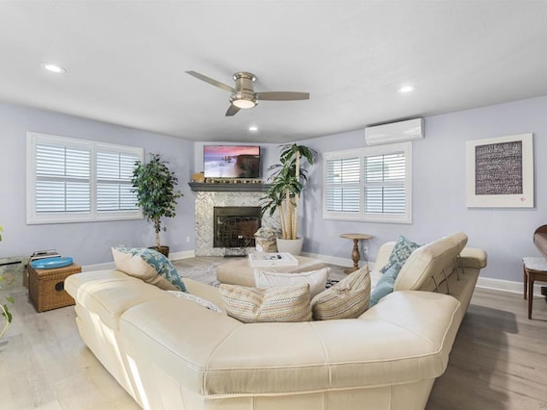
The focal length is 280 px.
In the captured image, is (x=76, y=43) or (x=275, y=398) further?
(x=76, y=43)

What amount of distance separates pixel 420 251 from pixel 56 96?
14.1 feet

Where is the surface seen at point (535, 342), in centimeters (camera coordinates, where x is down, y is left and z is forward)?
(114, -218, 230)

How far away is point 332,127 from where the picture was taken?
15.8 ft

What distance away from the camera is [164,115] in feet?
13.7

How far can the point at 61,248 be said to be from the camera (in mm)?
4334

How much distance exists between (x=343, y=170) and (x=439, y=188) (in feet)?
5.35

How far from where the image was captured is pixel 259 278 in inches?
71.6

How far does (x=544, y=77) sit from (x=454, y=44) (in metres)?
1.44

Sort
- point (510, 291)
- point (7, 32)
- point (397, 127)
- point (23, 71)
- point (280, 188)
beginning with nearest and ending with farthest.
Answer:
point (7, 32), point (23, 71), point (510, 291), point (397, 127), point (280, 188)

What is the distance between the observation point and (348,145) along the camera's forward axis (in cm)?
512

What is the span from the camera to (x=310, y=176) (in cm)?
572

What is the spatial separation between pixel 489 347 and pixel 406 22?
2.58 meters

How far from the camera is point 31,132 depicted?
404 centimetres

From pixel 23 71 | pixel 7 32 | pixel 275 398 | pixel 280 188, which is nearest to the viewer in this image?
pixel 275 398

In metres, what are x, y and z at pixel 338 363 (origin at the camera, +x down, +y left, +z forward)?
(0.48, -0.20, 0.86)

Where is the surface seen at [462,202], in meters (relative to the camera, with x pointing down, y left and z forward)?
(-0.03, -2.67, 3.93)

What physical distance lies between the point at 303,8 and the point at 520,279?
13.3ft

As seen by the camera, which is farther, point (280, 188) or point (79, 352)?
point (280, 188)

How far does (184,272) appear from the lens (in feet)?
15.1

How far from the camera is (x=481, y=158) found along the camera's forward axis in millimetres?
3737

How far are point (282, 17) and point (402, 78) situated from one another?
1.55 meters

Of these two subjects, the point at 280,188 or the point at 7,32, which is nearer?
the point at 7,32
